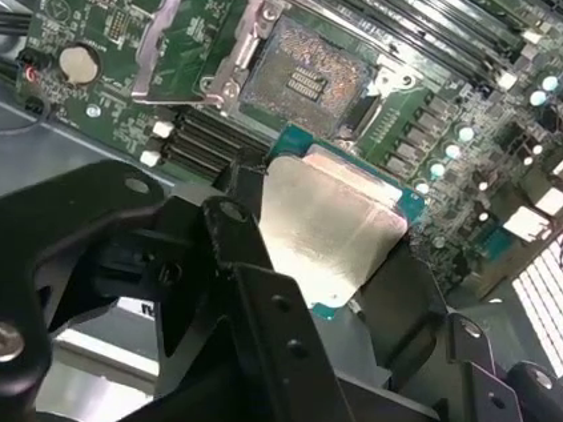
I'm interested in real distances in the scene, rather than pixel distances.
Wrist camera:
Input: Distance between the spot at pixel column 264, row 85 and the spot at pixel column 372, row 211 please
Output: My estimate is 168 mm.
Input: Estimate the distance between the camera and the spot at pixel column 25, row 107.
Output: About 299 mm from the camera.
Input: From this vantage point, how far off is the spot at pixel column 160, row 406?
Output: Roughly 67 mm.
